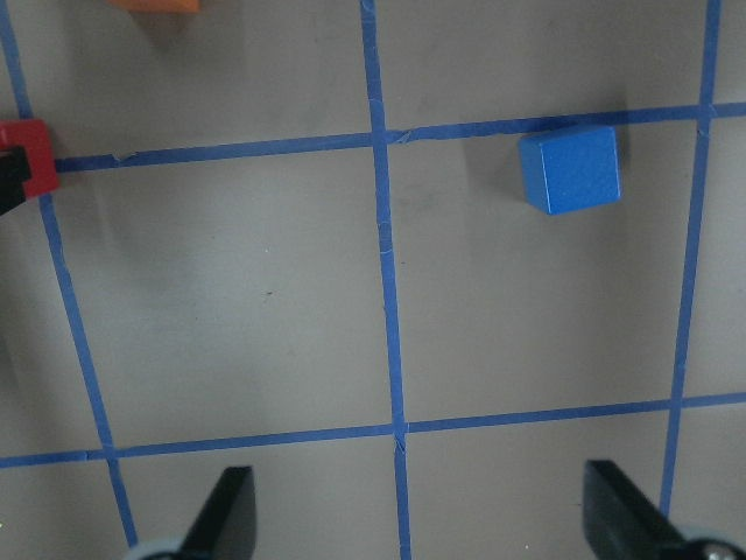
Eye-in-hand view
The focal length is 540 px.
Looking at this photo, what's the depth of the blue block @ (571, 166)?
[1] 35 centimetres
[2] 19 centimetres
1
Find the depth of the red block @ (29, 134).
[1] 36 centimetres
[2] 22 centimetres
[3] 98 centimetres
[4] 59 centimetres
1
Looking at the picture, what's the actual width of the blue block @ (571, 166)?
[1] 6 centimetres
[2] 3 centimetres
1
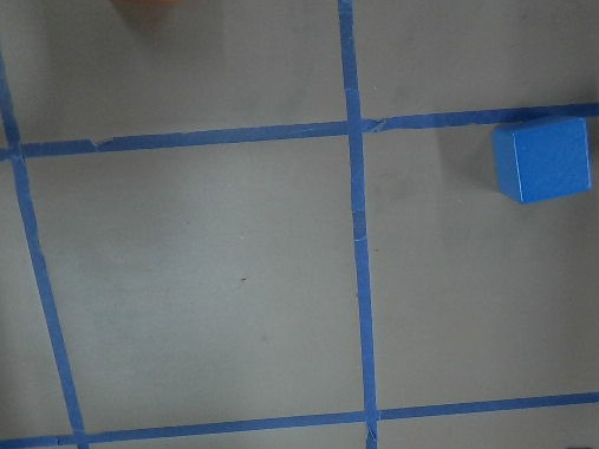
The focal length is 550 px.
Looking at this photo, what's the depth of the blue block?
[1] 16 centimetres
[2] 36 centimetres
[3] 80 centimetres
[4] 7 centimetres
2
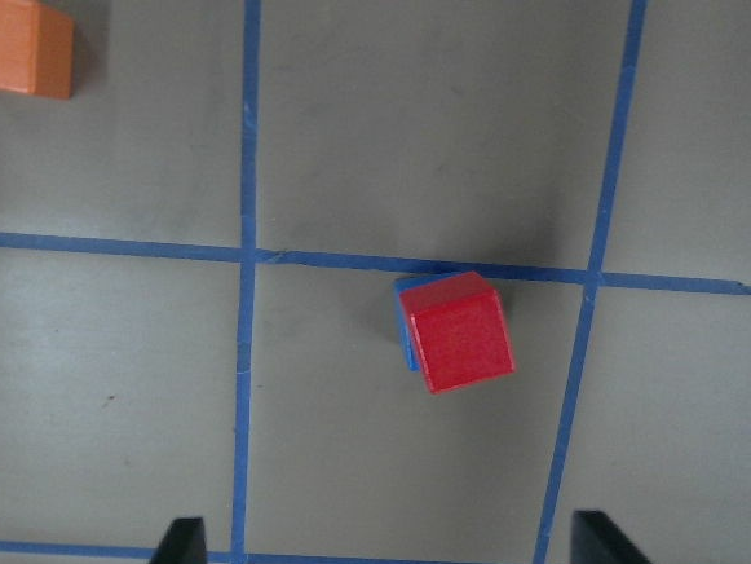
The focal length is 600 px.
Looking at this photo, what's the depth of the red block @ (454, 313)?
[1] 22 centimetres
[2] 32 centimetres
2
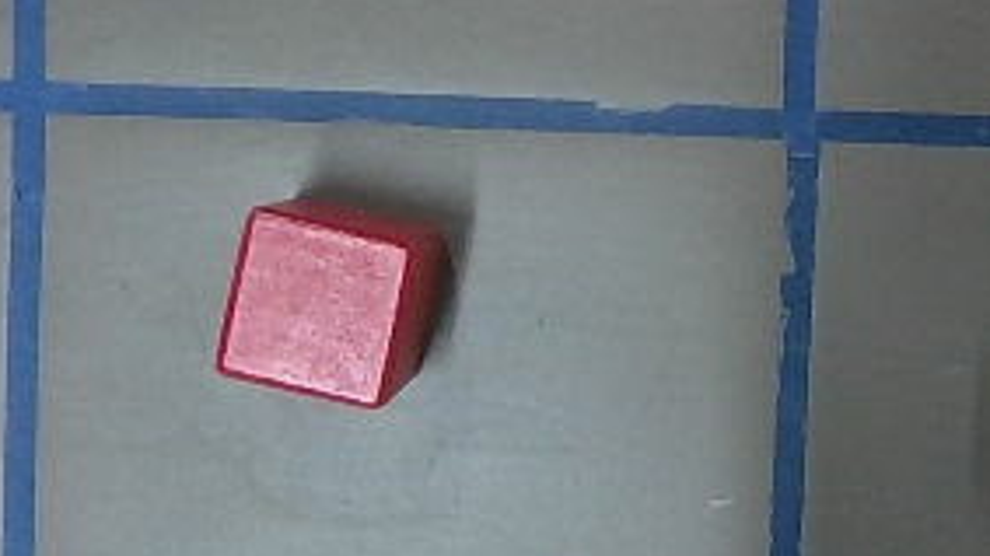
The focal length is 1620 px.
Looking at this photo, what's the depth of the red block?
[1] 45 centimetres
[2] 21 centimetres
1
